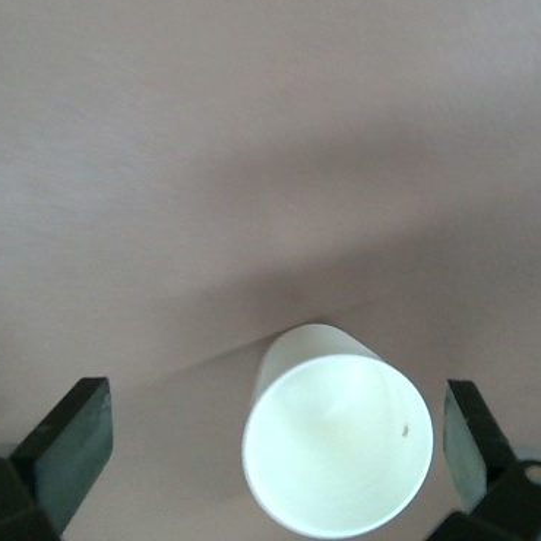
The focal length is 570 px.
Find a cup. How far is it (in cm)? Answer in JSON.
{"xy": [339, 424], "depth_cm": 30.4}
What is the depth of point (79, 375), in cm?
29.6
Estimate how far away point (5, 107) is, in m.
0.284
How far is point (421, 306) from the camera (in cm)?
31.9
